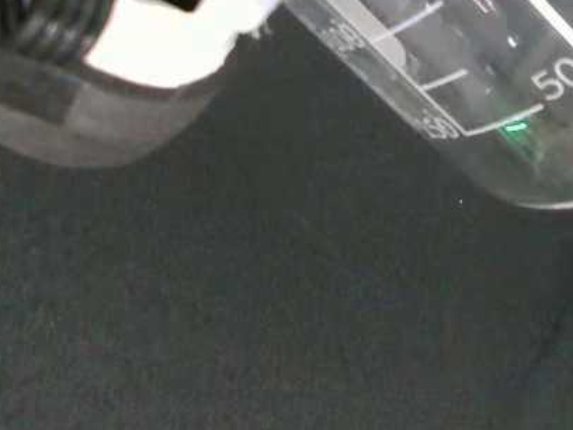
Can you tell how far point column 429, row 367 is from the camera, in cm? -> ~29.8 centimetres
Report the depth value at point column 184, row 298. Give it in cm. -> ~26.7 centimetres
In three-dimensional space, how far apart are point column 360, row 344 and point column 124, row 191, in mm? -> ~94 millimetres
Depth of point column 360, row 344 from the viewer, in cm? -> ~28.8 centimetres
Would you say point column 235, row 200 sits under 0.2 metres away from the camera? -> no
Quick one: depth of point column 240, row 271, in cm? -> ~27.1 centimetres
